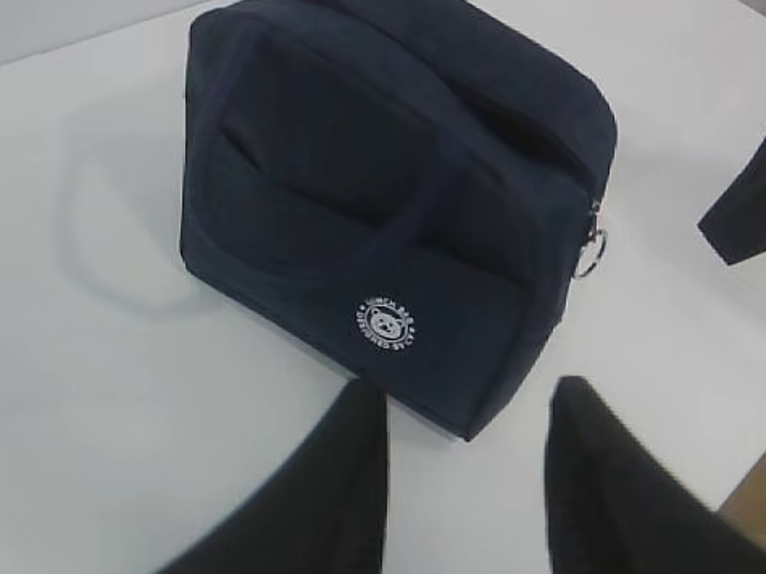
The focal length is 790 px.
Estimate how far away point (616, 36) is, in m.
0.756
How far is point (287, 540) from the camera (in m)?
0.076
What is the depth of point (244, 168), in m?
0.382
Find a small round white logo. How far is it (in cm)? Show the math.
Position in the image: (387, 323)
Opposite edges: (370, 299), (403, 349)
Size in the image = sqrt((403 - 370)^2 + (349 - 299)^2) = 60 px
True size: about 3.2 cm
Depth = focal length * true size / size in the image = 790 * 3.2 / 60 = 42.1 cm
